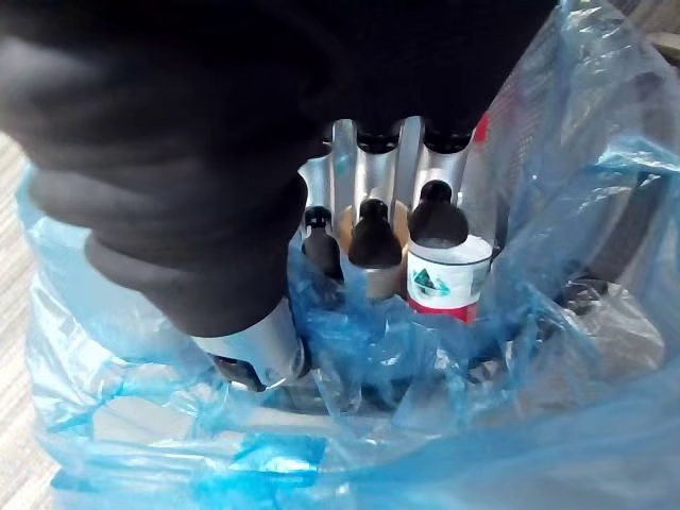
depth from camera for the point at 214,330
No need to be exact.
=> 91mm
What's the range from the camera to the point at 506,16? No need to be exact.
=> 54mm
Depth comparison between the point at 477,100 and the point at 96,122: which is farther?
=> the point at 477,100
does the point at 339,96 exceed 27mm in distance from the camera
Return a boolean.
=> true
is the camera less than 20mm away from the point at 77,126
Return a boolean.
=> false
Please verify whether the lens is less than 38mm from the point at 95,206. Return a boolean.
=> false
